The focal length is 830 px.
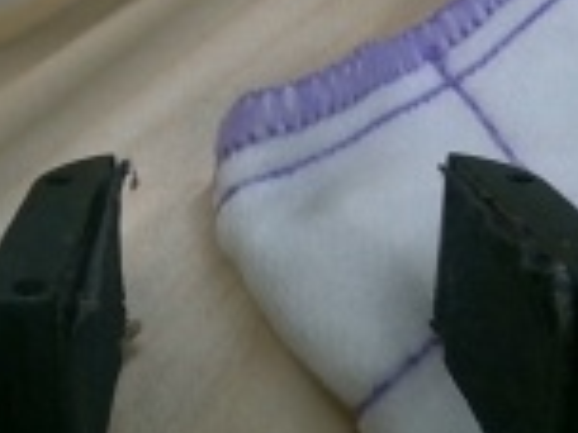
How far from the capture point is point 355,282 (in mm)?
104

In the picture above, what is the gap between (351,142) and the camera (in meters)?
0.117

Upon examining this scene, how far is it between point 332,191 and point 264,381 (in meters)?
0.029

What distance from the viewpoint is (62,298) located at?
0.227 ft

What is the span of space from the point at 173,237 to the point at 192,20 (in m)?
0.039

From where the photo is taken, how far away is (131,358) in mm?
113

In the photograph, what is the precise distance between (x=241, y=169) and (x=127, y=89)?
0.025m

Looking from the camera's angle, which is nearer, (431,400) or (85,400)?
(85,400)

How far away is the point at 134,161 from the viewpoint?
124 mm

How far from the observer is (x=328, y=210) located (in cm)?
10.8

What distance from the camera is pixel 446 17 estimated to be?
0.142 metres

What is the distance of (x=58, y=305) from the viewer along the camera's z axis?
0.068m

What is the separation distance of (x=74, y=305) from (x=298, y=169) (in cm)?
4.6

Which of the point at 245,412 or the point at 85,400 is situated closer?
the point at 85,400

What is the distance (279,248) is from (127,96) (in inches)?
1.60

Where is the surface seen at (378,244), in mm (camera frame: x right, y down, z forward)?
(11, 3, 108)

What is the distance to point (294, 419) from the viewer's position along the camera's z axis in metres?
0.116

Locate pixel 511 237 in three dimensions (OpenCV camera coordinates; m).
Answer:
(0.021, 0.002, 0.081)

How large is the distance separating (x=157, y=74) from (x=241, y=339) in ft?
0.146

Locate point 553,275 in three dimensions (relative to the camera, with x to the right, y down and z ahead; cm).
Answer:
(2.2, 0.5, 7.4)
